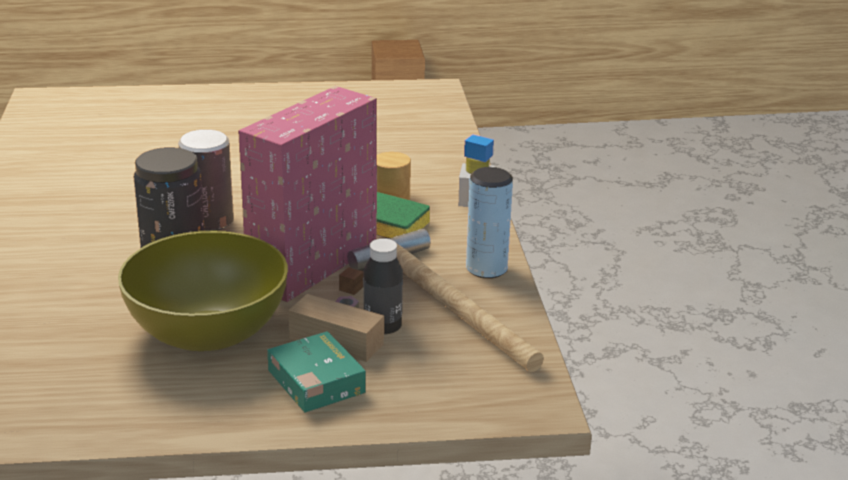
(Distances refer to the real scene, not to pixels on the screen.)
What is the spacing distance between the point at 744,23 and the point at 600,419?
6.454 ft

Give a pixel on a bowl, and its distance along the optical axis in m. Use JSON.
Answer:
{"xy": [203, 287], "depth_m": 1.508}

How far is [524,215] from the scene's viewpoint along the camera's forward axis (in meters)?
3.783

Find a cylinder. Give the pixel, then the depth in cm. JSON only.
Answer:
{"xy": [394, 174], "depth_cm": 172.2}

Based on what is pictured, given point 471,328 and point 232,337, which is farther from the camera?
point 471,328

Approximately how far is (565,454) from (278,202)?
0.438 m

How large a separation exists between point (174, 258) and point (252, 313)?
180mm

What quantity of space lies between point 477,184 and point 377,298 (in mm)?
196

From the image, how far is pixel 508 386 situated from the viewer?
1.376m

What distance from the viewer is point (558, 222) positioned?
3.748 meters

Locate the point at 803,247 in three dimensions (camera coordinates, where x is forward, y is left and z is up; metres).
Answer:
(3.645, -1.099, -0.022)

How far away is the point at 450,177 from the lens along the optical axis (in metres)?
1.832

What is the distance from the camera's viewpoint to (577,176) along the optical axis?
4.028 m

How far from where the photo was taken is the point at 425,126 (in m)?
1.992

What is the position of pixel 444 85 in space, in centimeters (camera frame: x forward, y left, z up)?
(214.7, -3.5, 26.4)

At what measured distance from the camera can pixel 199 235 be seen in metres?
1.502

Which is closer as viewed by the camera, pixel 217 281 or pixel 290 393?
pixel 290 393

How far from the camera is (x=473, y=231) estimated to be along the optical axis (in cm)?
155.2
